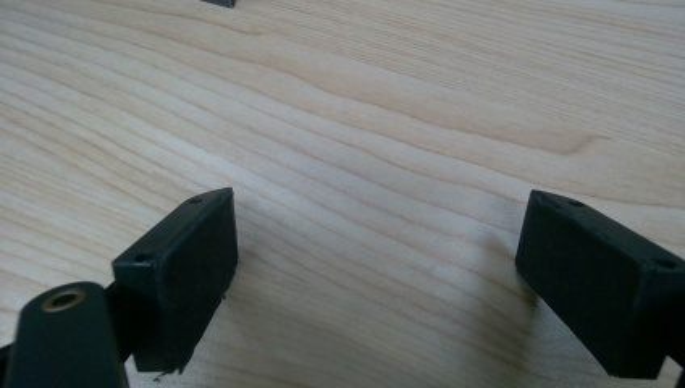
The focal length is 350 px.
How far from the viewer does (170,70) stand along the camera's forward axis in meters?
0.137

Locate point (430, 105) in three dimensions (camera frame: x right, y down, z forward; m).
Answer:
(0.033, -0.033, 0.128)

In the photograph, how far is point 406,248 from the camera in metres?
0.104

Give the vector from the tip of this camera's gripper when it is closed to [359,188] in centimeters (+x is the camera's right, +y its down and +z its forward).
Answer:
(-0.3, -1.0, 0.1)

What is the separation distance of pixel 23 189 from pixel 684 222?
209 mm

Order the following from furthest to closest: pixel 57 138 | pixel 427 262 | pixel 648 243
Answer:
pixel 57 138 > pixel 427 262 > pixel 648 243

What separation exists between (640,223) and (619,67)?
2.68 inches

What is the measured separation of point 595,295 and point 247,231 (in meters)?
0.087

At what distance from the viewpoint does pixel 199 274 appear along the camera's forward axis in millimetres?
72

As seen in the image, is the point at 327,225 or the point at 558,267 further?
the point at 327,225

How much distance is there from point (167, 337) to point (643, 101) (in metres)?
0.168

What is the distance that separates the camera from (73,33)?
148 millimetres

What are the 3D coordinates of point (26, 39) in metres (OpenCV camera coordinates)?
(-0.131, -0.065, 0.146)

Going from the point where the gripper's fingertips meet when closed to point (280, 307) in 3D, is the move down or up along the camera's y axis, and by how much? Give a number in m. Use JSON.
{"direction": "down", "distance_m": 0.023}

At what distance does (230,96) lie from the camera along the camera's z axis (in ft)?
0.430

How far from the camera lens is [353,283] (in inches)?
3.91

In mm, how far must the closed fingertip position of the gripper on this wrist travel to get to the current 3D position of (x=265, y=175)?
37

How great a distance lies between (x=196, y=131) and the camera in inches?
4.87

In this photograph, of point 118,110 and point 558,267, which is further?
point 118,110

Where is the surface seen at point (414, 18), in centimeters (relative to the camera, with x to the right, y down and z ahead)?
(3.1, -7.6, 15.0)

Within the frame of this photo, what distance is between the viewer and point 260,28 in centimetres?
14.8

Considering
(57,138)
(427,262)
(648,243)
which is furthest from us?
(57,138)

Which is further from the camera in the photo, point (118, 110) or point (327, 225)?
point (118, 110)

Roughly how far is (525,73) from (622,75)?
0.037m

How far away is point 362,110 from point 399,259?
0.056m

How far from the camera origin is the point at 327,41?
144 millimetres

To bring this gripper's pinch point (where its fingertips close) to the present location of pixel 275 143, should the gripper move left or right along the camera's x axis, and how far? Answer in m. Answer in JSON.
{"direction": "left", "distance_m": 0.032}
